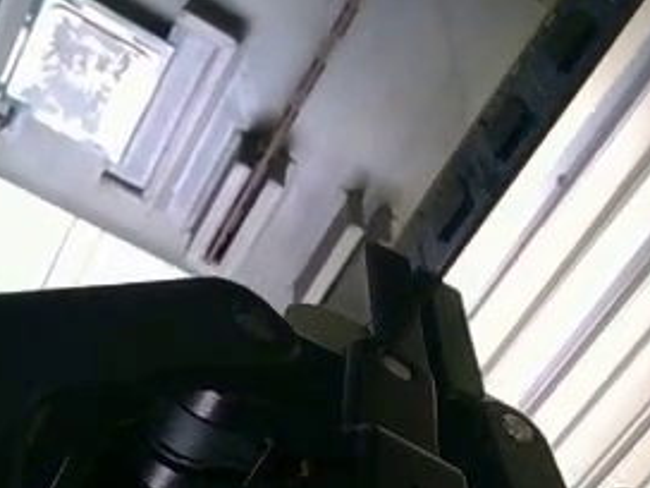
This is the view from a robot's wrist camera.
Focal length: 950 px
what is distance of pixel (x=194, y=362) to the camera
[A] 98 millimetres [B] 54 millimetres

A

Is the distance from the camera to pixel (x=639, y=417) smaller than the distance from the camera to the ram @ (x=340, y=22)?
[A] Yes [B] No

B

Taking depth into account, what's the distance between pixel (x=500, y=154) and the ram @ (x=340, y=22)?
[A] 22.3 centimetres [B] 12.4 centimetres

B

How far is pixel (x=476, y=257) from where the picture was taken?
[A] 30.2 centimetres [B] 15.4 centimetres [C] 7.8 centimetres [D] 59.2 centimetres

A

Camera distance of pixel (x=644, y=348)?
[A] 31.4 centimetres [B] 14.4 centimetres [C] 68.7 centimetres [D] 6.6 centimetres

A

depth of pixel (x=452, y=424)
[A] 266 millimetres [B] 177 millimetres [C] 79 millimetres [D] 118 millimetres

D

